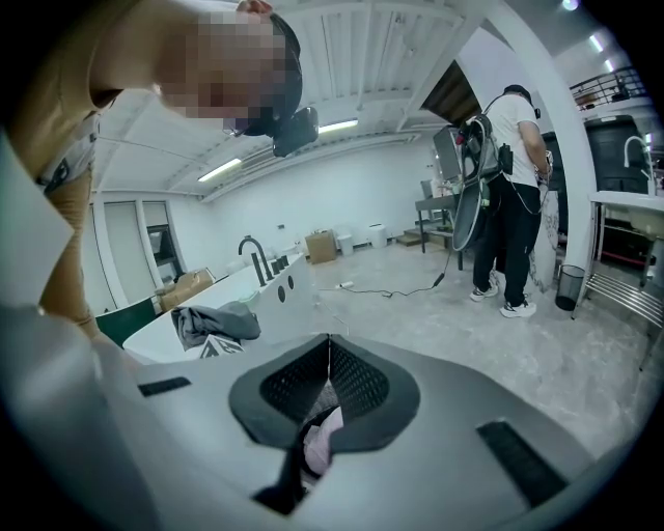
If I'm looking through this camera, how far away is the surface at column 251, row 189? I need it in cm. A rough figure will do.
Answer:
390 centimeters
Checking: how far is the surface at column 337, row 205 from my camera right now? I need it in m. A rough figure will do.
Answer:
3.86 meters
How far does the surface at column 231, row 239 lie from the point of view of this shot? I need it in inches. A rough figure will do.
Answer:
170 inches
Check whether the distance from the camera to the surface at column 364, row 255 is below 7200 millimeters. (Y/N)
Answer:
Y
